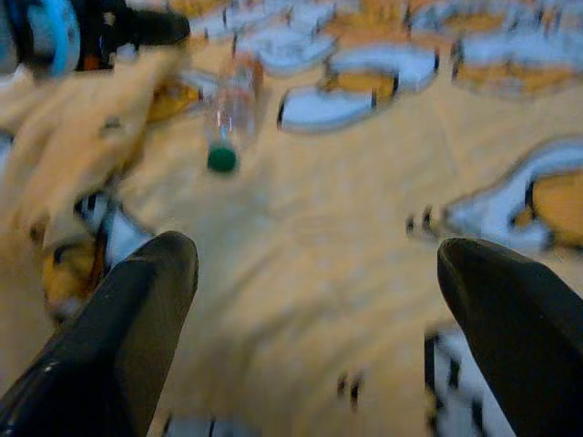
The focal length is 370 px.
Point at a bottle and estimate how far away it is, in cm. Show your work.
Location: (230, 127)
Edge pixels: (208, 111), (255, 117)
Size in pixels = √((255 - 208)² + (117 - 111)²) = 47 px
Real size ≈ 5.2 cm
Distance = focal length × real size / size in pixels = 370 × 5.2 / 47 = 40.9 cm
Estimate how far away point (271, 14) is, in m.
0.69
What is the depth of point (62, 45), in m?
0.23
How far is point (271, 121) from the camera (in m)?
0.42
